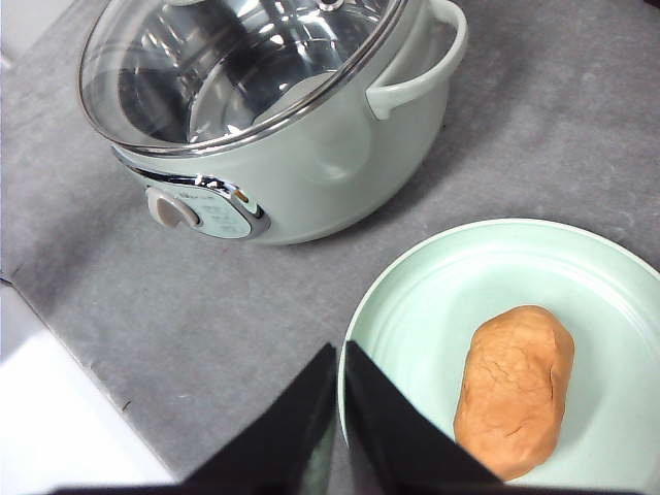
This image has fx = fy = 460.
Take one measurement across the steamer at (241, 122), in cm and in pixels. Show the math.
Real span: about 23.1 cm
Edge pixels: (89, 122), (440, 122)
Apparent span = 440 - 89 = 351 px
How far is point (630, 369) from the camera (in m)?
0.26
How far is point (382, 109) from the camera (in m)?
0.26
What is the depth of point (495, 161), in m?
0.35
